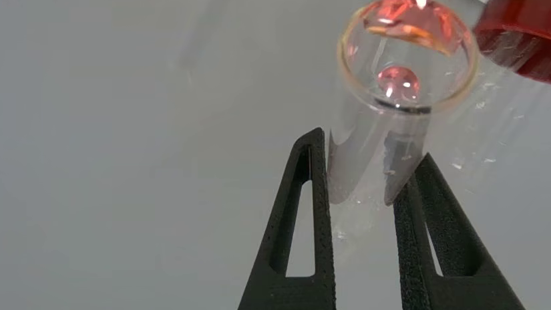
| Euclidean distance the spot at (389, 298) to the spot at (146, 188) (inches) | 11 |
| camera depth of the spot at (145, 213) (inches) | 17 |
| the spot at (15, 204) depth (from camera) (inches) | 17 |
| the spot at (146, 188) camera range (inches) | 17 |
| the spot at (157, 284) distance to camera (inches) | 18 |
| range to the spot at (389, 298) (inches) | 18 |
